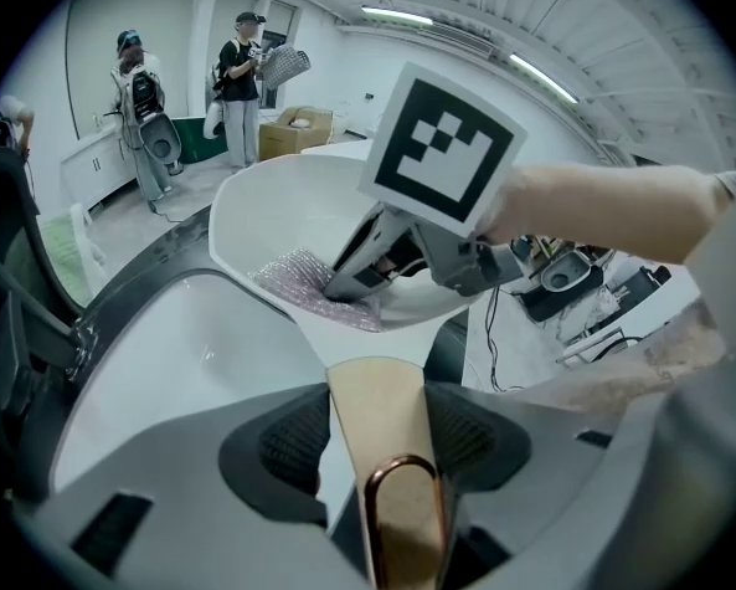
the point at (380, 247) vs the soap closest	Soap not found
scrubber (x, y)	(308, 287)
